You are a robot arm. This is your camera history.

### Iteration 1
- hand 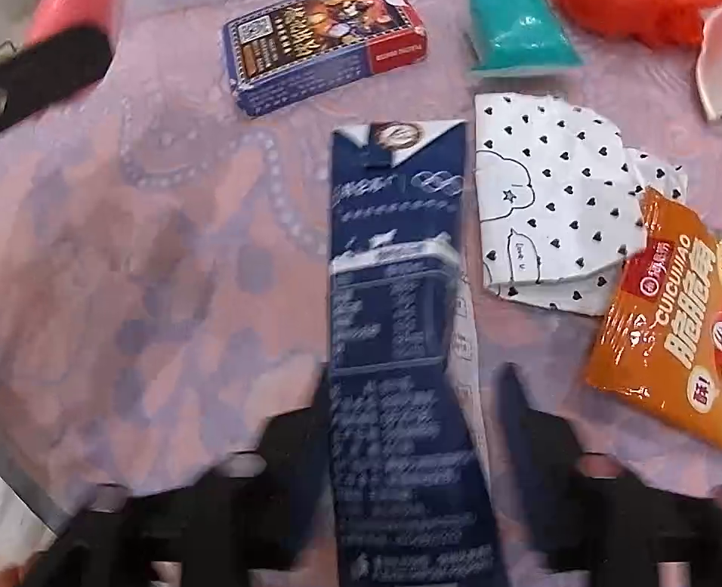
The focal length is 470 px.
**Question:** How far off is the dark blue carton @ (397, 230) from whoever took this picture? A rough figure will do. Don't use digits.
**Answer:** eleven centimetres


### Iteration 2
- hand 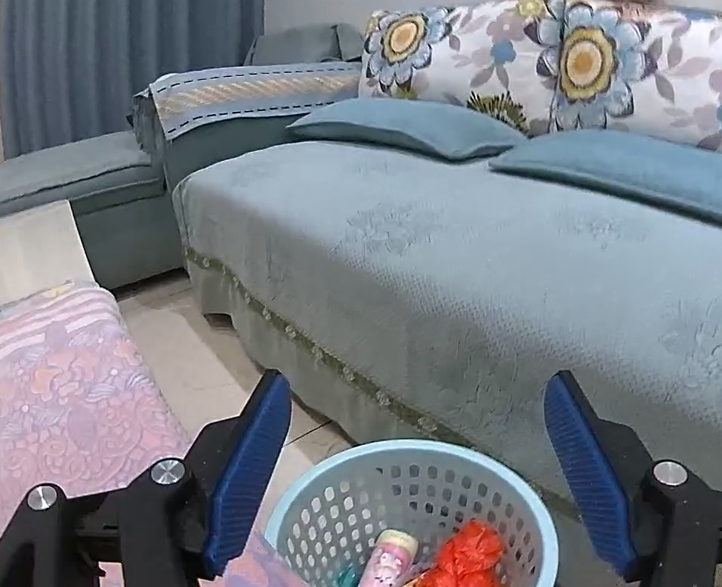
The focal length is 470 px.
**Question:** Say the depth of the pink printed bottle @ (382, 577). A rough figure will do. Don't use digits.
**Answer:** forty-seven centimetres

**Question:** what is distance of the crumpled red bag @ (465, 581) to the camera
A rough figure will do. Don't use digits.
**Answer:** forty-three centimetres

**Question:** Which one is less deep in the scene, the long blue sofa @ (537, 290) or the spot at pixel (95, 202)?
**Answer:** the long blue sofa @ (537, 290)

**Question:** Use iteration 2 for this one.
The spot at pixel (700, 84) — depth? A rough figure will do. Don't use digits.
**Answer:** sixty-three centimetres

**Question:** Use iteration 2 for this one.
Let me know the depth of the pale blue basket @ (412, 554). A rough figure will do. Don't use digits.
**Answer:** fifty-one centimetres

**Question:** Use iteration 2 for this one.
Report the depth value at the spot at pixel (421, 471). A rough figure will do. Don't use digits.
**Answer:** fifty-one centimetres

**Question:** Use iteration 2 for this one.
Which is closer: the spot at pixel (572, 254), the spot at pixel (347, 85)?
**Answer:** the spot at pixel (572, 254)

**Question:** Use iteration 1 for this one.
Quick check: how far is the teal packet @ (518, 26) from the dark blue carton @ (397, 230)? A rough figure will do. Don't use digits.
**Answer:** thirteen centimetres

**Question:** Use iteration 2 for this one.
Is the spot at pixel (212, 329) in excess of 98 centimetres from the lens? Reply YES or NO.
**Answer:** YES

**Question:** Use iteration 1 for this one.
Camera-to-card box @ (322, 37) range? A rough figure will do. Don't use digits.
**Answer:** nineteen centimetres

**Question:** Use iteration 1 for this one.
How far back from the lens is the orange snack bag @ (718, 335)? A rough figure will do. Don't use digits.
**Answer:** thirteen centimetres

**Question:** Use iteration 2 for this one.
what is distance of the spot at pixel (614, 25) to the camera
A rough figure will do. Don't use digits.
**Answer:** seventy-six centimetres

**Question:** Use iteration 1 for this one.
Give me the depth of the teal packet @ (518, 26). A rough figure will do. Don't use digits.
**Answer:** sixteen centimetres

